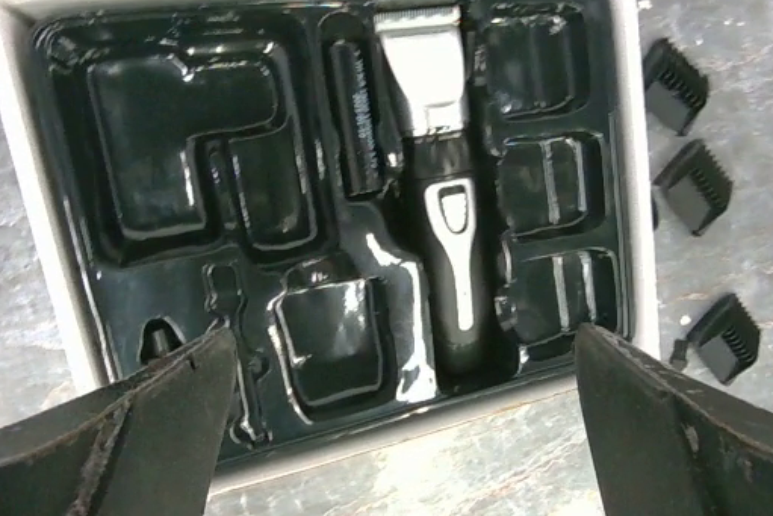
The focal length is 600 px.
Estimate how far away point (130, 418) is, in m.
0.093
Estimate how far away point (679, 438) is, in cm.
9.2
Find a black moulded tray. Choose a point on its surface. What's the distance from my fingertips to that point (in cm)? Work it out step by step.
Where the fingertips would meet: at (403, 340), depth ≈ 14.9 cm
Black moulded tray: at (198, 165), depth ≈ 25.8 cm
Ahead = object depth - fingertip depth = 25.8 - 14.9 = 10.9 cm
Right of the fingertips ≈ -9.0 cm
Down from the fingertips ≈ -6.2 cm
Total distance = sqrt(ahead^2 + right^2 + down^2) = sqrt(10.9^2 + (-9.0)^2 + (-6.2)^2) = 15.4 cm
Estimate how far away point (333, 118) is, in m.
0.259
